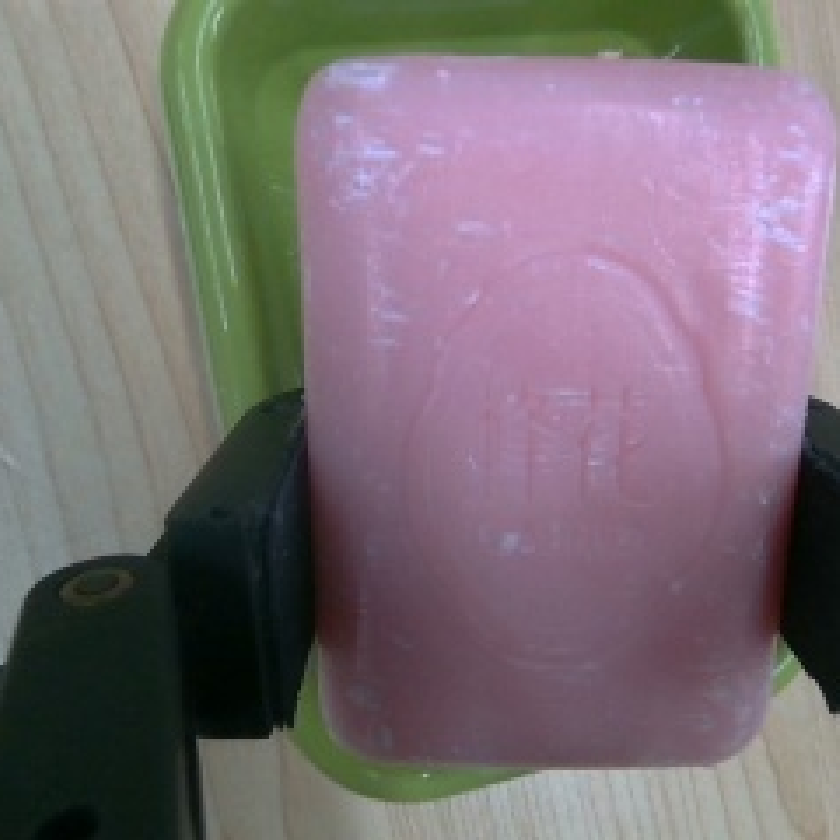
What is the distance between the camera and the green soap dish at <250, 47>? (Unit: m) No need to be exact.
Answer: 0.11m.
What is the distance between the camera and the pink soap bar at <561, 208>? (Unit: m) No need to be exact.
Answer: 0.06m.
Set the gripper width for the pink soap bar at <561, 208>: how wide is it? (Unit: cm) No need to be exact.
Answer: 5cm.
